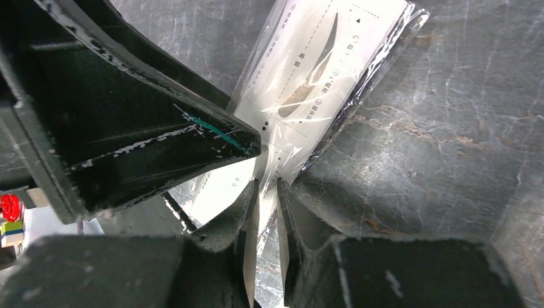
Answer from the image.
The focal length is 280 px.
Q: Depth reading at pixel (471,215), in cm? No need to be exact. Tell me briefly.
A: The camera's distance to pixel (471,215) comes out to 10 cm.
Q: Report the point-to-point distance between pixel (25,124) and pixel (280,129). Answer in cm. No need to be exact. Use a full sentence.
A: Measured point to point, pixel (25,124) and pixel (280,129) are 10 cm apart.
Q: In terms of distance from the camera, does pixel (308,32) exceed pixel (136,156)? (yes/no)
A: yes
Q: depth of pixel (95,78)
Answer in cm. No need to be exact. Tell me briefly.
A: Pixel (95,78) appears at a camera distance of 9 cm.
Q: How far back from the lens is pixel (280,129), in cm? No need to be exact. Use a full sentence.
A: From the viewpoint of this photo, pixel (280,129) is 15 cm away.
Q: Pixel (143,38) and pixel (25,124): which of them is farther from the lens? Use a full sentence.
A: Looking at pixel (143,38) and pixel (25,124), the one further back is pixel (143,38).
